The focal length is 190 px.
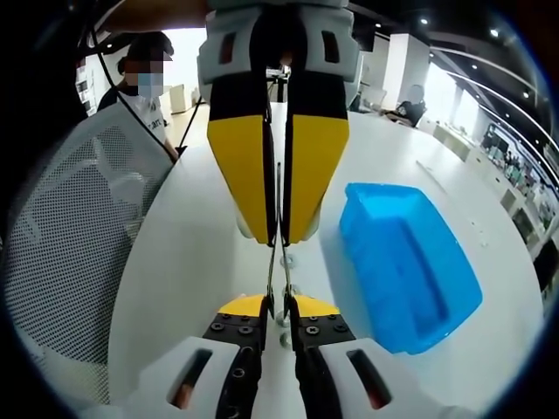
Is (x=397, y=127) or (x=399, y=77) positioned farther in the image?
(x=399, y=77)

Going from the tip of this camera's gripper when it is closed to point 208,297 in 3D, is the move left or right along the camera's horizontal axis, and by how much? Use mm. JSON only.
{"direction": "left", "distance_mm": 67}

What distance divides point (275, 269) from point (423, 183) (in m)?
0.362

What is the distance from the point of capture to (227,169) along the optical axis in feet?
0.199

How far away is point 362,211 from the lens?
0.154 m

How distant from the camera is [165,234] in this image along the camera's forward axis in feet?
0.590

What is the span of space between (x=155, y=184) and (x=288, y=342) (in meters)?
0.284

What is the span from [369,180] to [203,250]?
0.898 feet

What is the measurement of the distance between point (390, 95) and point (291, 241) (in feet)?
13.921

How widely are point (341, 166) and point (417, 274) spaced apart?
220 millimetres

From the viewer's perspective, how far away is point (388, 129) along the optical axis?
1.915 ft

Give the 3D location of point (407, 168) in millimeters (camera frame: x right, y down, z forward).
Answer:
(295, -107, 351)

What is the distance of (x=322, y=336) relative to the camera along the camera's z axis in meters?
0.063

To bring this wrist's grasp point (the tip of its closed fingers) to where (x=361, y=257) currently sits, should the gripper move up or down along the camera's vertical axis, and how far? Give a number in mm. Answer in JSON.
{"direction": "up", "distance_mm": 21}

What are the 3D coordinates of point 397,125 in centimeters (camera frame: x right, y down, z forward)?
(58.1, -44.1, 71.1)

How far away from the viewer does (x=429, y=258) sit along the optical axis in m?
0.166

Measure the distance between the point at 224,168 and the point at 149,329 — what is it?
0.155 m

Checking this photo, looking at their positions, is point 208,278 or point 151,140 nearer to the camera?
point 208,278

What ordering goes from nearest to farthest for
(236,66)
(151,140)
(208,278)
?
(236,66) → (208,278) → (151,140)

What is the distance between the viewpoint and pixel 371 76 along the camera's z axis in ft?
8.996

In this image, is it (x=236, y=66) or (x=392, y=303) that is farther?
(x=392, y=303)

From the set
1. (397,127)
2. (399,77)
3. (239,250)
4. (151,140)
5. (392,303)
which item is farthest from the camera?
(399,77)

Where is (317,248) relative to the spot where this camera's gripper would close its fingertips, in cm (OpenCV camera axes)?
(3.3, -2.6, 5.9)

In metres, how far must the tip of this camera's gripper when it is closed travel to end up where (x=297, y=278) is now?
0.036

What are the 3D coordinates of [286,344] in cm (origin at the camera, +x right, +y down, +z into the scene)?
(0.4, 10.0, 11.6)

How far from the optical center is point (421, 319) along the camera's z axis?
0.121m

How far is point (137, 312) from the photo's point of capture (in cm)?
11.2
